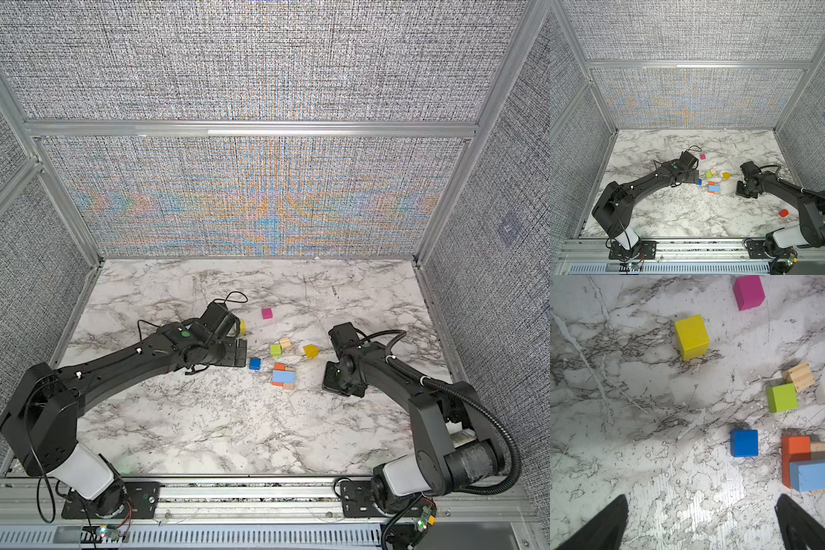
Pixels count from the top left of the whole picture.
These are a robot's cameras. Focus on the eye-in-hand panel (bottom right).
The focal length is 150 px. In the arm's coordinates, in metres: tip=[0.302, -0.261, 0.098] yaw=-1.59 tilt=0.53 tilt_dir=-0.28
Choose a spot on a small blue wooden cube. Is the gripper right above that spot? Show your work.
Small blue wooden cube: pixel (744, 443)
Spot straight below the gripper: (687, 464)
Gap right in the picture ≈ 0.066 m
Gap up in the picture ≈ 0.025 m
Picture right, in the arm's axes = (cos(yaw), sin(yaw)) = (cos(-1.59), sin(-1.59)) = (-0.019, -1.000)
Picture up, in the arm's axes = (-sin(yaw), cos(yaw)) = (1.000, -0.019)
Move = gap right · picture right + gap up · picture up = 0.066 · (-0.019, -1.000) + 0.025 · (1.000, -0.019) = (0.024, -0.066) m
Goal = tip + move = (0.302, -0.261) + (0.024, -0.066) = (0.326, -0.327) m
Distance to move = √(0.024² + (-0.066)²) = 0.070 m
Lined up (within 0.02 m)? 0.070 ≥ 0.02, so no
